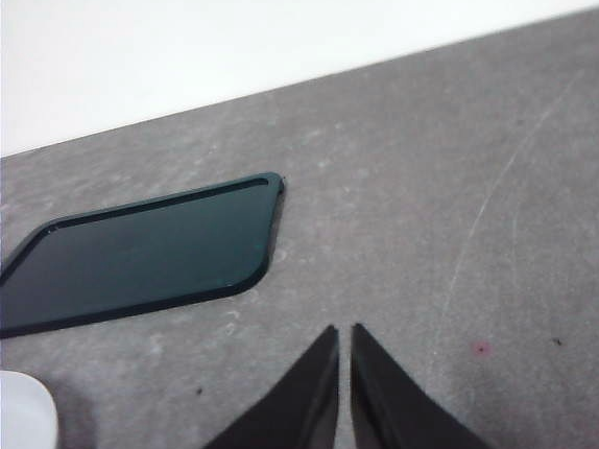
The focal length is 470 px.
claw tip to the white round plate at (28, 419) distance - 25.4 centimetres
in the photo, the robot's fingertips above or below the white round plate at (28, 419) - above
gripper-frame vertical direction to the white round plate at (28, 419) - down
